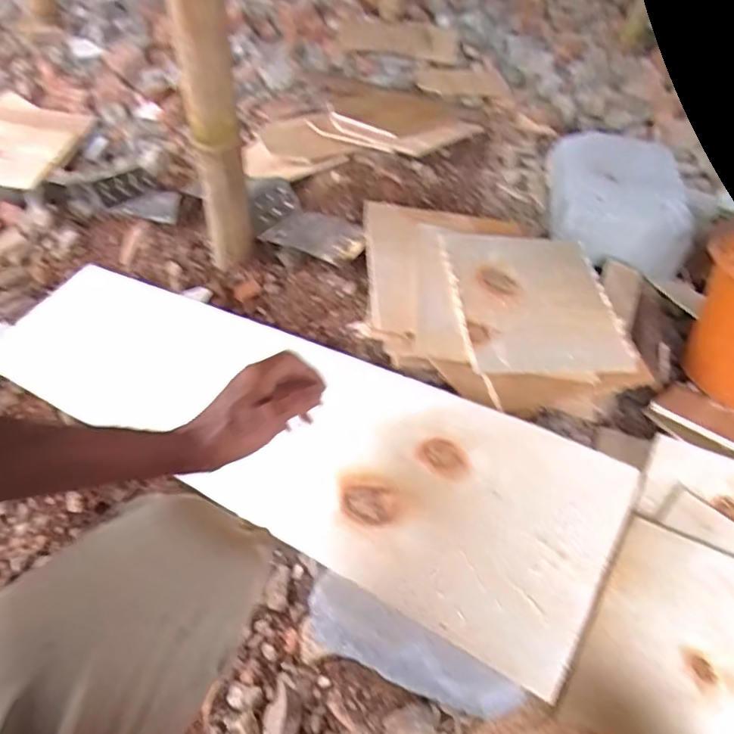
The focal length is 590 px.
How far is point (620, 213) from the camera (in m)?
0.921
